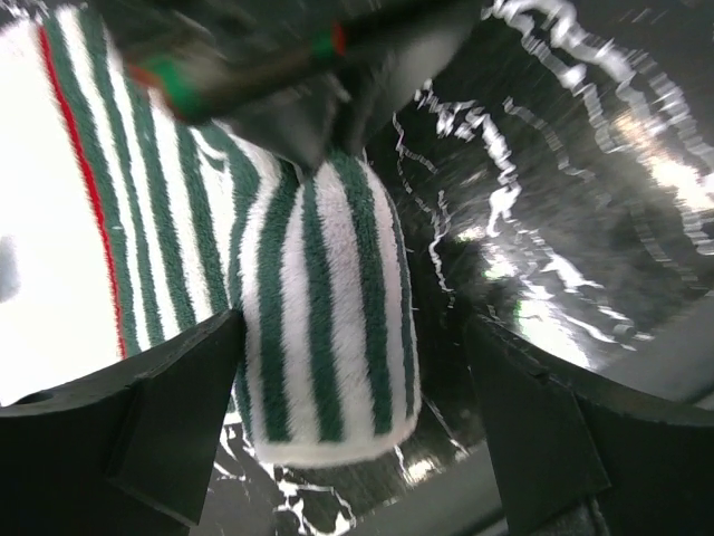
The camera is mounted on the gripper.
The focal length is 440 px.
**Question:** does the gripper need to shift right to line up with the striped cloth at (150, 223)
1) No
2) Yes
**Answer:** 1) No

**Question:** 10 centimetres forward along the gripper axis — would that still leave it short of the striped cloth?
1) No
2) Yes
**Answer:** 1) No

